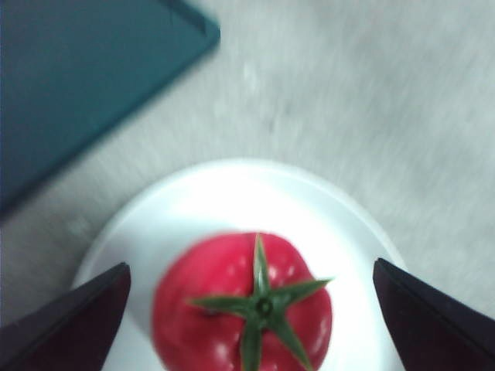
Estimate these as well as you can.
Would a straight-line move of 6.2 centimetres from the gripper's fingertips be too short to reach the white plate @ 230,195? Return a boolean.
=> true
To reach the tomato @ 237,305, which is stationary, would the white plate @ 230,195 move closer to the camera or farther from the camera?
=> closer
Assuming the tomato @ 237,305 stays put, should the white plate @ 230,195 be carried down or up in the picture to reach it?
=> down
